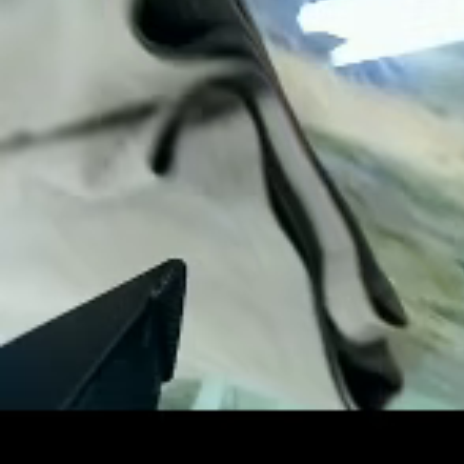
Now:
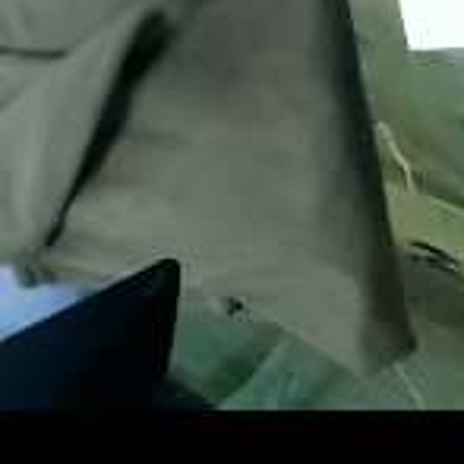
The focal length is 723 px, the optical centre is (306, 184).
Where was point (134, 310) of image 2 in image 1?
on the gripper
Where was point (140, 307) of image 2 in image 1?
on the gripper
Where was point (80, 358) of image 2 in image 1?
on the gripper
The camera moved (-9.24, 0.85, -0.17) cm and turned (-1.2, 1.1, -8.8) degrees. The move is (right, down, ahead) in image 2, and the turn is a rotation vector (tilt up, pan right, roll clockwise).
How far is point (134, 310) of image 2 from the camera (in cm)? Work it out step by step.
Match in image 1: it moves with the camera, so can't triangulate
Depth by eye ≈ 13.9 cm
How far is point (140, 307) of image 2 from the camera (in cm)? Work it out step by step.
Match in image 1: it moves with the camera, so can't triangulate
Depth by eye ≈ 14.1 cm
